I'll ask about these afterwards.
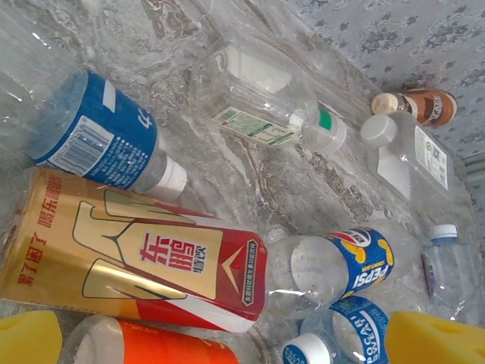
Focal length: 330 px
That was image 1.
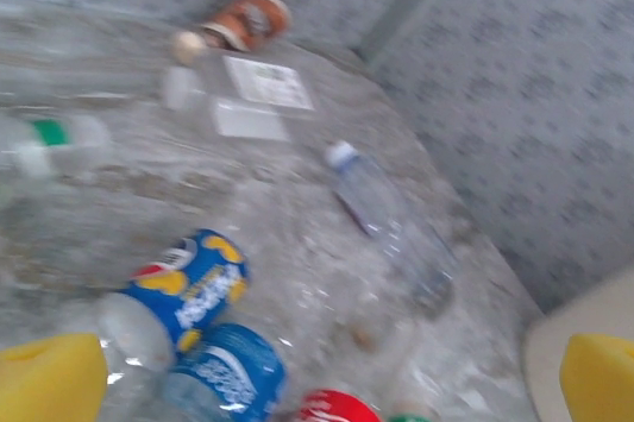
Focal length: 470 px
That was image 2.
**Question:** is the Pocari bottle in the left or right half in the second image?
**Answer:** left

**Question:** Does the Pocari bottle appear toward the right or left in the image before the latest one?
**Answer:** left

